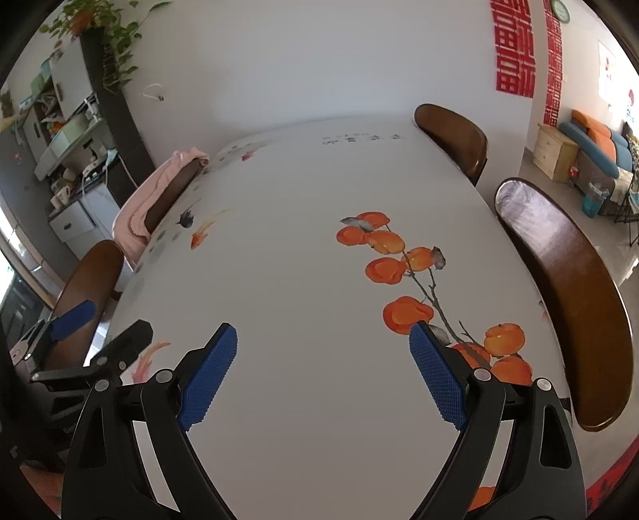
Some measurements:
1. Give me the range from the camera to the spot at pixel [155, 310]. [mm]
350 mm.
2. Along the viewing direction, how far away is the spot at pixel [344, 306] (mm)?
304 mm.
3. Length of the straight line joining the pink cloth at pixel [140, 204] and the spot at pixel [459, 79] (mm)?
1238 mm.
